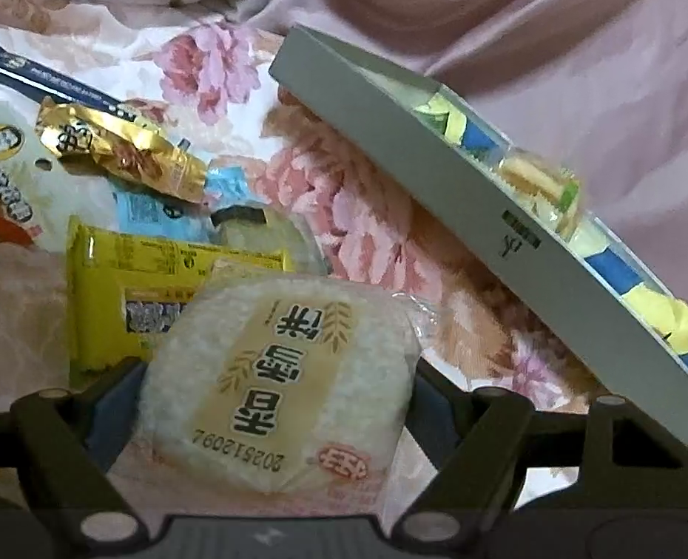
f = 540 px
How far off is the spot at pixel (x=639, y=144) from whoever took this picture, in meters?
0.520m
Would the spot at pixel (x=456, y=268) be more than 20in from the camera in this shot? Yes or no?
no
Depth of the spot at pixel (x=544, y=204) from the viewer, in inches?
10.1in
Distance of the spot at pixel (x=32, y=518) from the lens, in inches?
2.0in
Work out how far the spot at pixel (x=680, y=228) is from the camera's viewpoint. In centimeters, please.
50.5cm
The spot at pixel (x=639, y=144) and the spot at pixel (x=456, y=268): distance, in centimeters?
36.7cm
